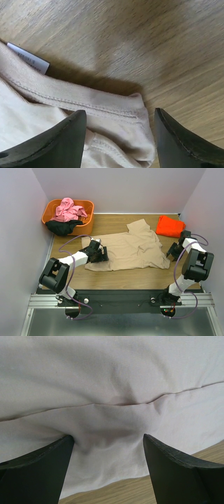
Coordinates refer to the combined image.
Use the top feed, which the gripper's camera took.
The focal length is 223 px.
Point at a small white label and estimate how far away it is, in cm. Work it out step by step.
Pixel: (27, 58)
Endpoints: (8, 43), (46, 69)
Span in pixels = sqrt((46 - 8)^2 + (69 - 43)^2) = 46 px
True span ≈ 3.0 cm
Distance from the camera = focal length * true span / span in pixels = 223 * 3.0 / 46 = 14.5 cm
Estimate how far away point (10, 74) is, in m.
0.156
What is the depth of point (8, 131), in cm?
20.3
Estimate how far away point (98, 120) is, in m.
0.180
